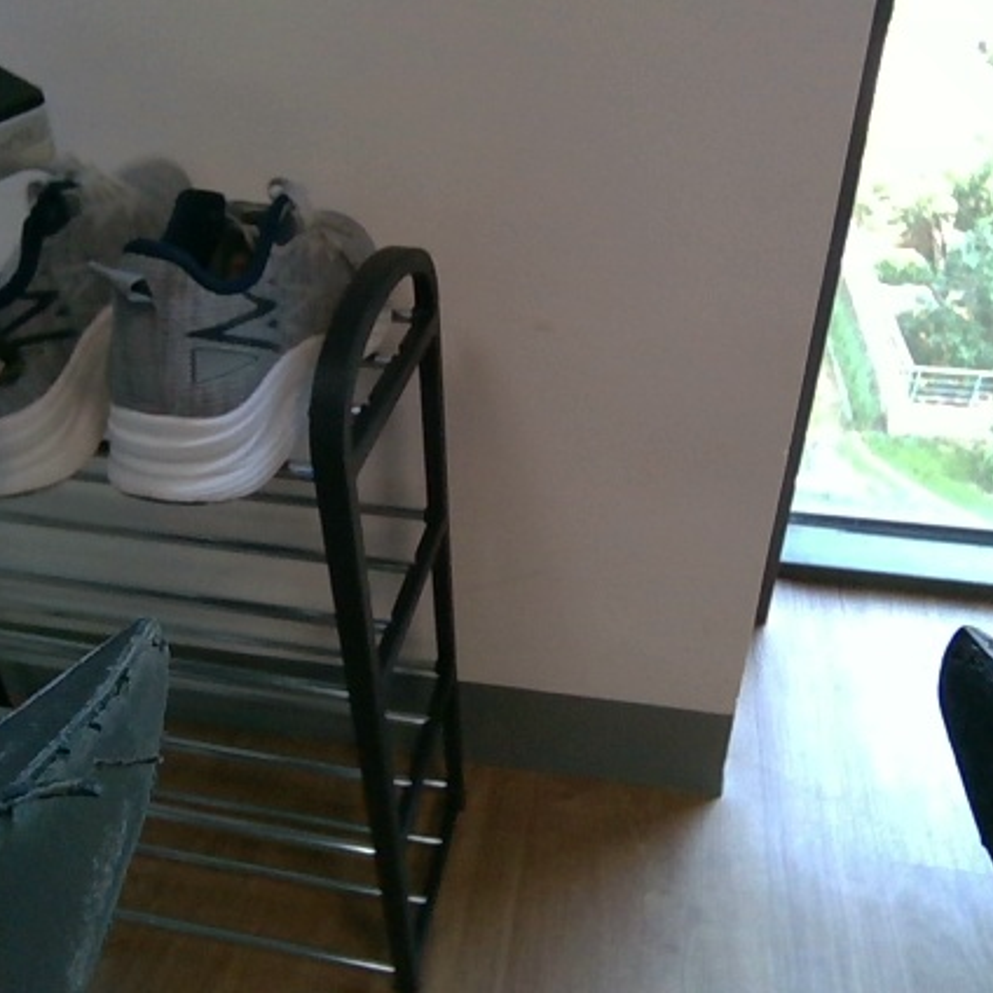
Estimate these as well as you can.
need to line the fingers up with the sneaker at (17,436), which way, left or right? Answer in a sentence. I'm going with left.
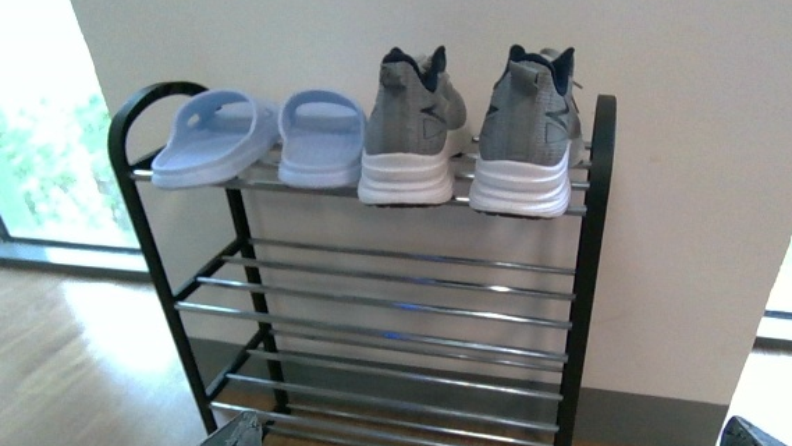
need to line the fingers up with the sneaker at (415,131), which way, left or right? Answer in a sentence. I'm going with left.
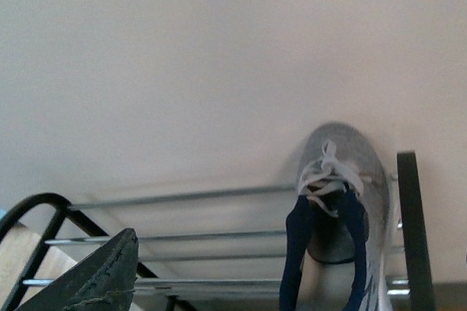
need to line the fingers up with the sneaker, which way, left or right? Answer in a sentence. I'm going with right.
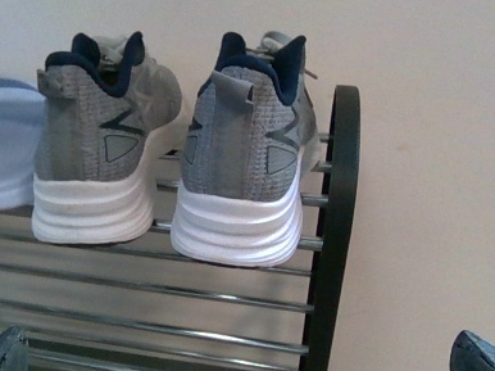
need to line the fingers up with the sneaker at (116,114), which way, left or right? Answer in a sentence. I'm going with left.
